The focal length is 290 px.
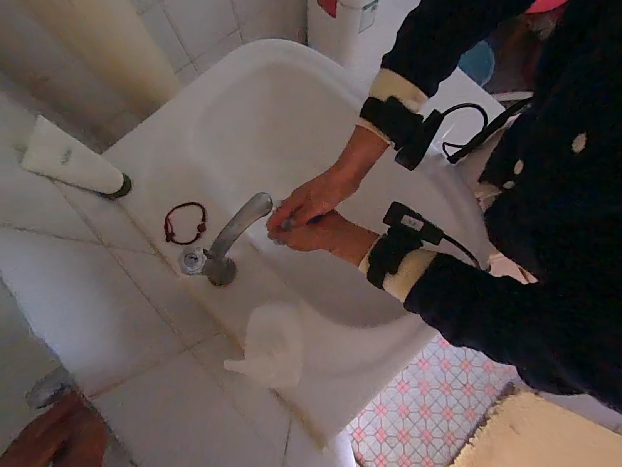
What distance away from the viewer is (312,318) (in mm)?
442

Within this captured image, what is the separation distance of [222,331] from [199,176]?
286 millimetres

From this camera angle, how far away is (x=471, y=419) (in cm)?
108.2

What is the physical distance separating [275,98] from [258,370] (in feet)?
1.44

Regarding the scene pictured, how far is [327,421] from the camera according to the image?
37.6cm

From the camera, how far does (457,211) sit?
429mm

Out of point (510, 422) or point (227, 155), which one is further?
point (510, 422)

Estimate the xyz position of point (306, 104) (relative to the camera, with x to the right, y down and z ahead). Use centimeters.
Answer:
(-0.9, -22.6, 50.3)

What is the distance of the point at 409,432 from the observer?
107.9 cm

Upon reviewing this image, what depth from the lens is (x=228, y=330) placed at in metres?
0.41

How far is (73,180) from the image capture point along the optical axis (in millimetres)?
377

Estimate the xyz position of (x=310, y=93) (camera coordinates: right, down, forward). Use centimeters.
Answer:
(-0.1, -24.1, 49.4)

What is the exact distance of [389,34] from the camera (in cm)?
67.8

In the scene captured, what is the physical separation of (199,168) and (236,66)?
0.610 feet

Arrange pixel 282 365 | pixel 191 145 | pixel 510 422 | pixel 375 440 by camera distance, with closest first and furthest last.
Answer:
pixel 282 365
pixel 191 145
pixel 510 422
pixel 375 440

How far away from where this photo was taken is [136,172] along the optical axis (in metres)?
0.49

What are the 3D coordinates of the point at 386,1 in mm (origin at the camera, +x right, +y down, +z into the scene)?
(165, -506, 627)

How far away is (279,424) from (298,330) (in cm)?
12.0

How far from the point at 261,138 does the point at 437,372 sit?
1.10m

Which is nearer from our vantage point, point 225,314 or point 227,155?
point 225,314

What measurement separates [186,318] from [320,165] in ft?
1.11

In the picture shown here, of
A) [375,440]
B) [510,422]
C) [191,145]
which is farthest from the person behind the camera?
[375,440]

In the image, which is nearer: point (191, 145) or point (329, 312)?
point (329, 312)
